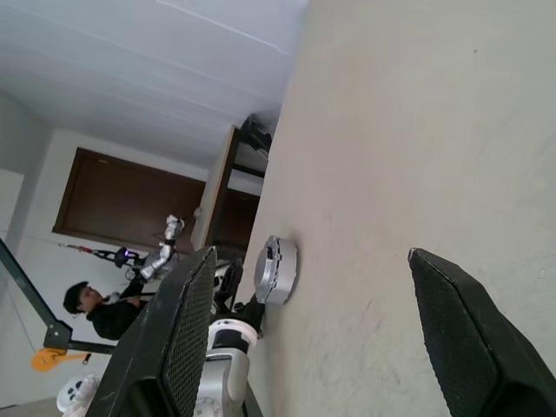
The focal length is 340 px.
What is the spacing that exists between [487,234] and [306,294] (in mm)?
231

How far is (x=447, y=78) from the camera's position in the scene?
0.248 m

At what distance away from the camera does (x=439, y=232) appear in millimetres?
216

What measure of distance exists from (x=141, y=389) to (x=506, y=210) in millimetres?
188

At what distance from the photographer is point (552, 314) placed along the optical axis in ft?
0.470

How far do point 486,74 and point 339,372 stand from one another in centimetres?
24.3

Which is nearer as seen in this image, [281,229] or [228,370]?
[228,370]

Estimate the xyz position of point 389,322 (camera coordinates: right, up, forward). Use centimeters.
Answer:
(8.1, -8.0, 23.8)

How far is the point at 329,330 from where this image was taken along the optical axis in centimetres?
31.1

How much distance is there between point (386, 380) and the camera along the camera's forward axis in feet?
0.741

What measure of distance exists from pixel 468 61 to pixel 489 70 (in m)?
0.025

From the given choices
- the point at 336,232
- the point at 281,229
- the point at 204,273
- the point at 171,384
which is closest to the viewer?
the point at 171,384

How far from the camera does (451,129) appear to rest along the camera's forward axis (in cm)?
23.1

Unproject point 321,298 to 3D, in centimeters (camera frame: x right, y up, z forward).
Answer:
(4.8, -9.0, 34.6)

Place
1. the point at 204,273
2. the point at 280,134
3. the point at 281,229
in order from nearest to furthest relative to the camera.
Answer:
the point at 204,273 < the point at 281,229 < the point at 280,134

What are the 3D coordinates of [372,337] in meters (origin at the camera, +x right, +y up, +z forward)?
(0.073, -0.095, 0.252)

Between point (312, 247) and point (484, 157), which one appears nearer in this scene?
point (484, 157)

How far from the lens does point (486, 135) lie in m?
0.201

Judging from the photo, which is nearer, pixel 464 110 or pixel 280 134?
pixel 464 110

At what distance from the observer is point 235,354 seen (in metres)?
0.384

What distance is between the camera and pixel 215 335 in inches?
16.52

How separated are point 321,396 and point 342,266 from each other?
0.374ft

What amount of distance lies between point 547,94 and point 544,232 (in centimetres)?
7.3
